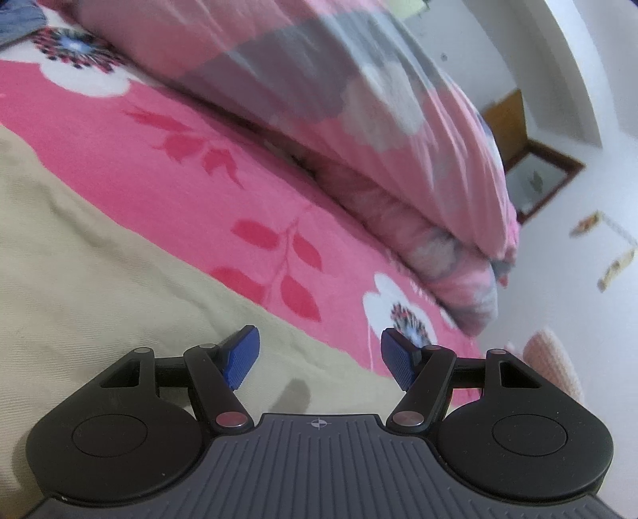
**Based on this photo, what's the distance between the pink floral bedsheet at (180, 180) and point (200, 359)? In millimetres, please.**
178

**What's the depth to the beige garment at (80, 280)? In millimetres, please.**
99

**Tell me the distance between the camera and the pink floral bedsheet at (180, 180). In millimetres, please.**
217

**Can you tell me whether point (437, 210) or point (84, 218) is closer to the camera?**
point (84, 218)

